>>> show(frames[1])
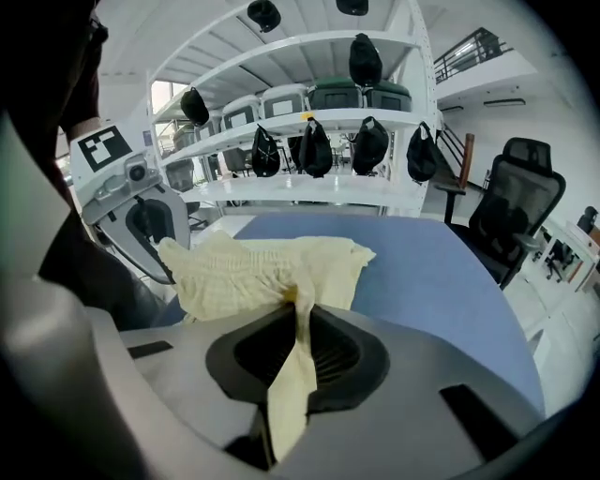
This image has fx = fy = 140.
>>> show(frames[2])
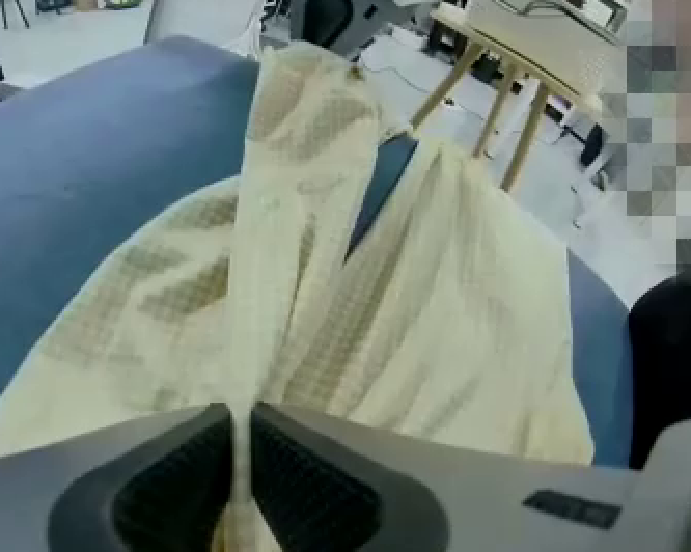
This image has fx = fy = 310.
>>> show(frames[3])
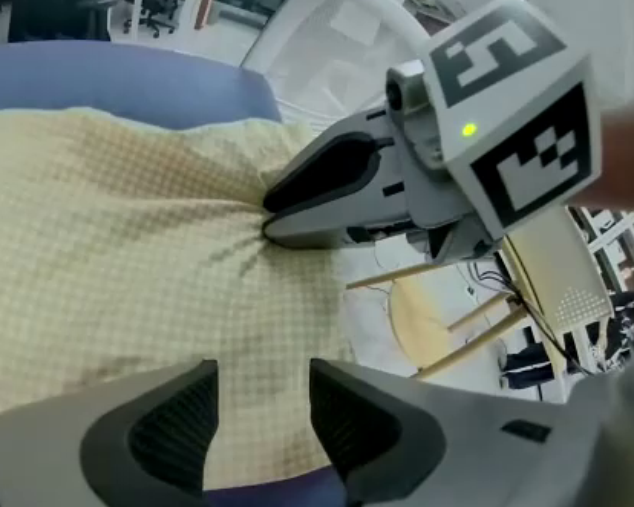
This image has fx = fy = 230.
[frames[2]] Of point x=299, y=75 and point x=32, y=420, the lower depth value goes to point x=32, y=420.
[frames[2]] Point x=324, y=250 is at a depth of 163 mm.
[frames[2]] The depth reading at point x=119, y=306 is 129 mm.
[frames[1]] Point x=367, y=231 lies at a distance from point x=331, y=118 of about 547 mm.
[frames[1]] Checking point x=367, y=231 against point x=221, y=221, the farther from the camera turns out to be point x=221, y=221.
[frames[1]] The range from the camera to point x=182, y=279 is 107 mm.
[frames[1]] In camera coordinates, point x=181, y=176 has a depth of 1541 mm.
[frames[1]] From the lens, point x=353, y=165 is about 598 mm away.
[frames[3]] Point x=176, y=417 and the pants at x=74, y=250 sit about 99 mm from each other.
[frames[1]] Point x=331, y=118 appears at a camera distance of 526 mm.
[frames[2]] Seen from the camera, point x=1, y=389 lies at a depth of 84 mm.
